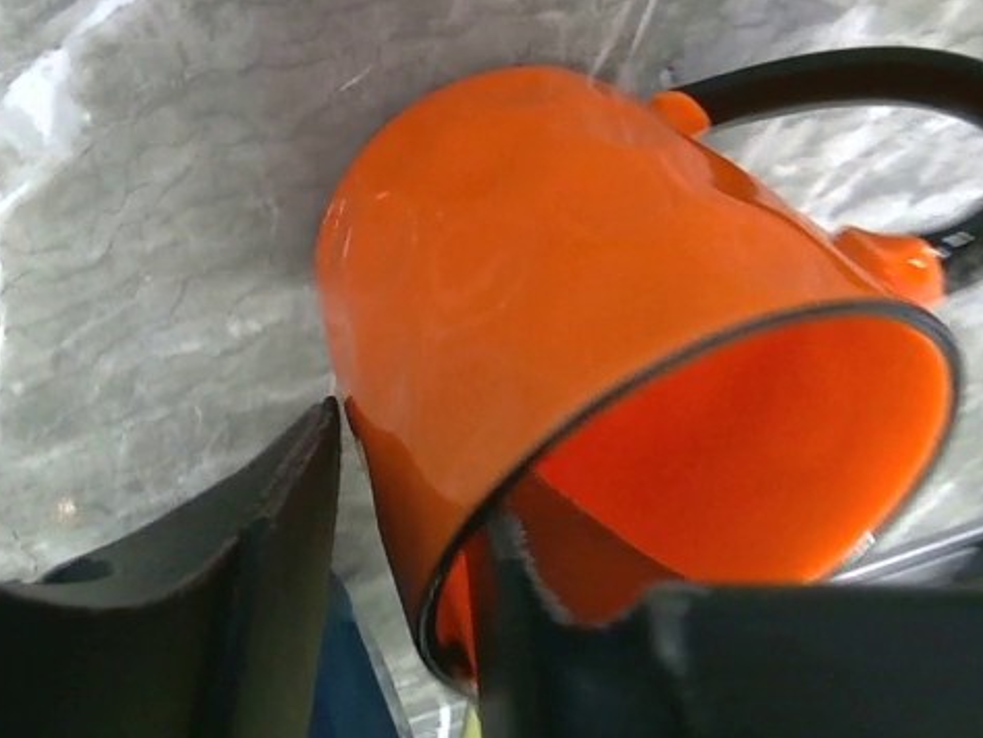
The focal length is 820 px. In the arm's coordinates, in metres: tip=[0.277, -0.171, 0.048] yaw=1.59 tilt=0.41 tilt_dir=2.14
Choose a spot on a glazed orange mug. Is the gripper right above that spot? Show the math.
Glazed orange mug: pixel (594, 334)
Spot straight below the gripper: (342, 298)
Error right in the picture ≈ 0.015 m
Error up in the picture ≈ 0.045 m (measured parallel to the ground, though from here the point appears below the landing spot)
Picture right, in the arm's axes = (cos(yaw), sin(yaw)) = (cos(1.59), sin(1.59)) = (-0.019, 1.000)
Picture up, in the arm's axes = (-sin(yaw), cos(yaw)) = (-1.000, -0.019)
Move = error right × picture right + error up × picture up = 0.015 × (-0.019, 1.000) + 0.045 × (-1.000, -0.019) = (-0.045, 0.014) m
New position = tip + move = (0.277, -0.171) + (-0.045, 0.014) = (0.232, -0.157) m
Distance to move = √((-0.045)² + 0.014²) = 0.047 m
Lined up (within 0.02 m)? 0.047 ≥ 0.02, so no
